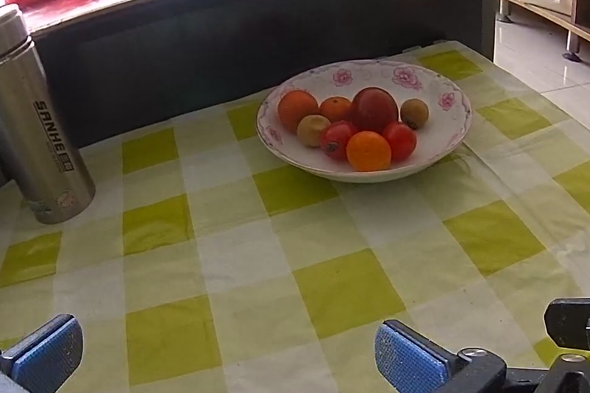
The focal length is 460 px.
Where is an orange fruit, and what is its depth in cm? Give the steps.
Pixel: (366, 152)
Edge pixels: (368, 131), (368, 171)
Size in the image = 171 - 131 = 40 px
Real size ≈ 2.9 cm
Distance = focal length · real size / size in the image = 460 · 2.9 / 40 = 33.4 cm
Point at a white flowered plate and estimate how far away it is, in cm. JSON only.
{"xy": [403, 80], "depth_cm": 39.4}
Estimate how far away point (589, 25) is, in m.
0.969
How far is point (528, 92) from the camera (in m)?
0.372
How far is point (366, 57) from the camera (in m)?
0.471
